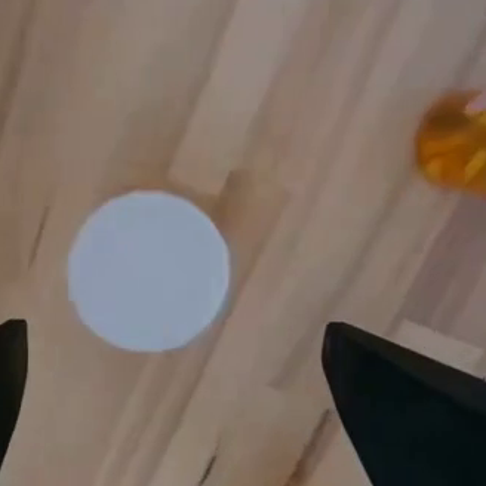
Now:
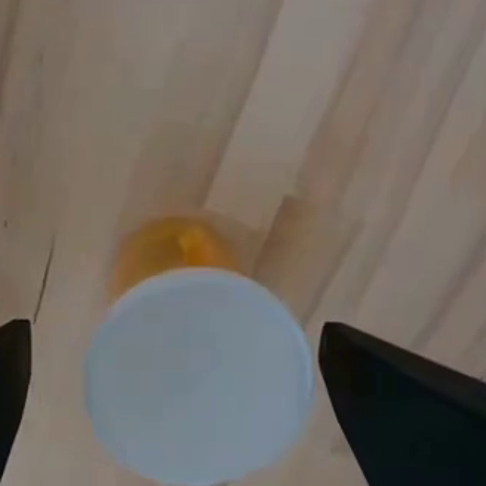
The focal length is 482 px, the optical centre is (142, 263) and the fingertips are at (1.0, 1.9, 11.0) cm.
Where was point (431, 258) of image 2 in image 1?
[345, 224]
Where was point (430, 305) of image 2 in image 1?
[345, 264]
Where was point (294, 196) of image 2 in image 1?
[237, 171]
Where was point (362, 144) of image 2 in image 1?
[290, 131]
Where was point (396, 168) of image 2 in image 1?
[316, 150]
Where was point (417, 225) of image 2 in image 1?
[333, 197]
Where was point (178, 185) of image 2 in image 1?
[148, 155]
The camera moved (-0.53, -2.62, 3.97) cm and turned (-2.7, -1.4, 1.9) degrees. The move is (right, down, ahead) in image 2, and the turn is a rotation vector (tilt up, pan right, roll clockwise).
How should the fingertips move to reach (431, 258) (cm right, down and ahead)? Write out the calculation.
Match in image 1: (345, 224)
Lens distortion: small
Corrected for the turn = (345, 224) rotated by (2.7, 1.4, -1.9) degrees = (358, 193)
Disparity in x = 358 − 431 = -73 px
Pixels from centre = 358 − 142 = 216 px
Depth = (focal length × move right − pixels from centre × move ahead) / disparity = (482 × (-0.53) − 216 × 3.97) / (-73) = (-255.46 − 857.52) / (-73) = -1112.98 / (-73) = 15.2 cm
Right of the camera = (x − centre x) × depth / focal length = (431 − 142) × 15.2 / 482 = 9.1 cm
Down from the camera = (y − centre y) × depth / focal length = (258 − 263) × 15.2 / 482 = -0.2 cm
Offset = (right, down, depth) − fingertips = (9.1, -0.2, 15.2) − (1.0, 1.9, 11.0) = (8.1, -2.1, 4.2) cm
If I closed now, would that point be between the fingertips? no
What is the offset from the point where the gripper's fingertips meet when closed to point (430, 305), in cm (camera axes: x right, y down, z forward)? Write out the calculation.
Match in image 1: (345, 264)
Lens distortion: small
Corrected for the turn = (345, 264) rotated by (2.7, 1.4, -1.9) degrees = (359, 234)
Disparity in x = 359 − 430 = -71 px
Pixels from centre = 359 − 142 = 217 px
Depth = (focal length × move right − pixels from centre × move ahead) / disparity = (482 × (-0.53) − 217 × 3.97) / (-71) = (-255.46 − 861.49) / (-71) = -1116.95 / (-71) = 15.7 cm
Right of the camera = (x − centre x) × depth / focal length = (430 − 142) × 15.7 / 482 = 9.4 cm
Down from the camera = (y − centre y) × depth / focal length = (305 − 263) × 15.7 / 482 = 1.4 cm
Offset = (right, down, depth) − fingertips = (9.4, 1.4, 15.7) − (1.0, 1.9, 11.0) = (8.4, -0.5, 4.7) cm
If I closed now, would that point be between the fingertips? no
